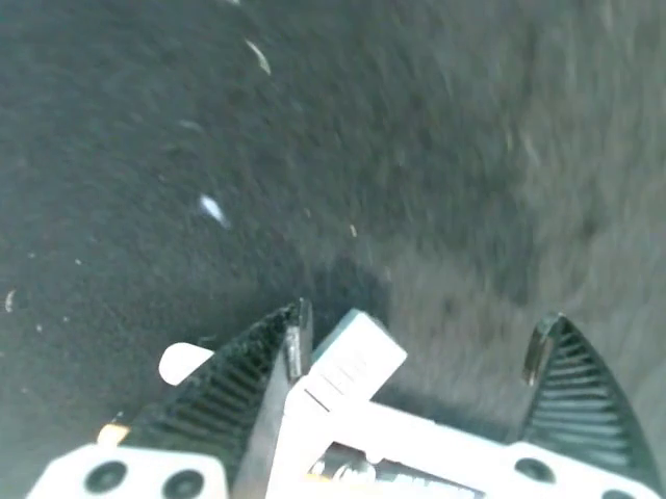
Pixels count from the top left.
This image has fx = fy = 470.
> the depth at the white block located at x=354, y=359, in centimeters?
It's 12.7 cm away.
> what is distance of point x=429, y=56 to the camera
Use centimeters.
11.4 cm.
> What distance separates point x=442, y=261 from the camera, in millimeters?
About 128 mm from the camera.
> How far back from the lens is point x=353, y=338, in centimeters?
It's 12.6 cm away.
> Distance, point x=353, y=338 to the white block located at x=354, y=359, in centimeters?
Close to 0.6 cm.
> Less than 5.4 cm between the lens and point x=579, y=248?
Nope.
